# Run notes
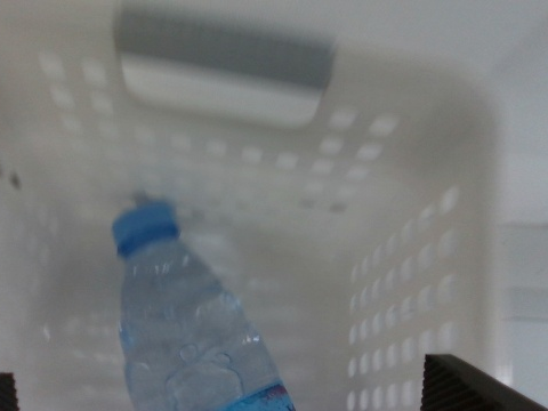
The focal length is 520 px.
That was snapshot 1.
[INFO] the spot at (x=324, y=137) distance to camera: 20 centimetres
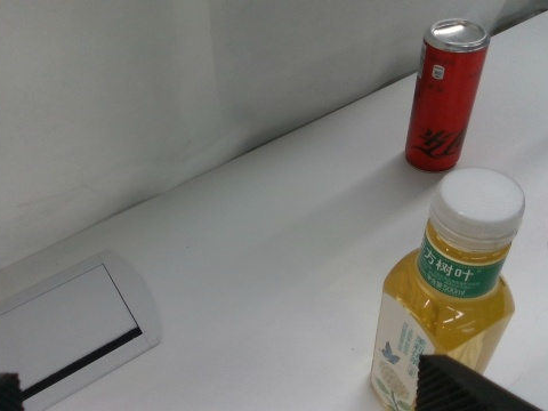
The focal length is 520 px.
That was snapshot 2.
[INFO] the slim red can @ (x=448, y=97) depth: 48 centimetres
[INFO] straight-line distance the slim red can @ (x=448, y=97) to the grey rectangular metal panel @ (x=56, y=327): 41 centimetres
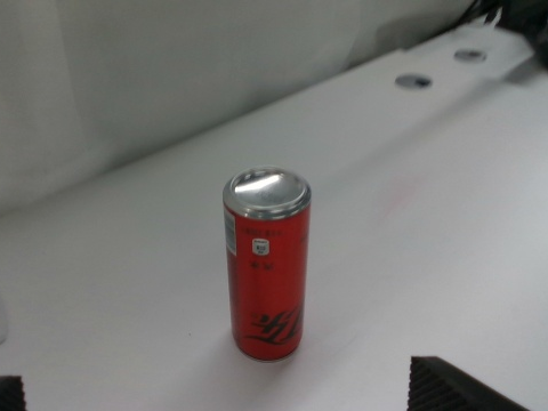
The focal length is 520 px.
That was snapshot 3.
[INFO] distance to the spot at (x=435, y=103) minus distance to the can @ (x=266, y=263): 37 centimetres
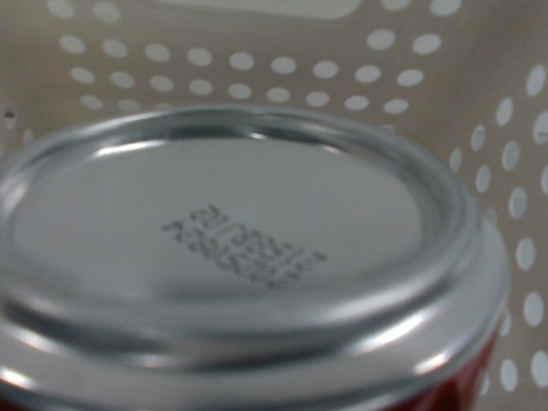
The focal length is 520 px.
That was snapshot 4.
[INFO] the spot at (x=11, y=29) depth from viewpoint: 18 centimetres
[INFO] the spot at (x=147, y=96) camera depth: 21 centimetres
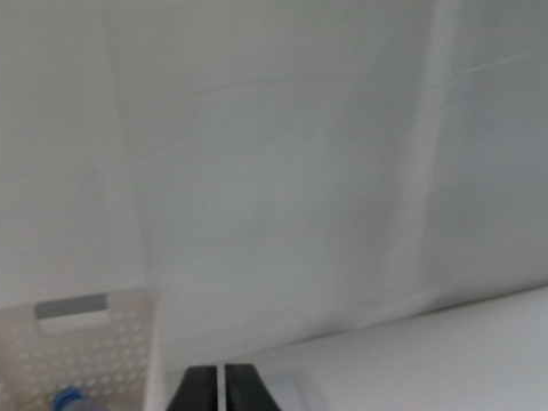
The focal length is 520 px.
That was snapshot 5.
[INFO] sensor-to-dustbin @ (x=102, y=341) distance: 56 centimetres
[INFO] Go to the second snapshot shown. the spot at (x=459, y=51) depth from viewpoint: 45 centimetres
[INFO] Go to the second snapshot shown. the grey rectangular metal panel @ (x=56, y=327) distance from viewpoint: 45 centimetres
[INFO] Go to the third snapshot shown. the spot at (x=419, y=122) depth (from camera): 64 centimetres
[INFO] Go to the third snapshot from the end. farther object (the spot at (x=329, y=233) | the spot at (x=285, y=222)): the spot at (x=329, y=233)
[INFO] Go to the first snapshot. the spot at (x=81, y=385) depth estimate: 25 centimetres
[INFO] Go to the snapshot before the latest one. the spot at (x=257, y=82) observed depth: 20 centimetres
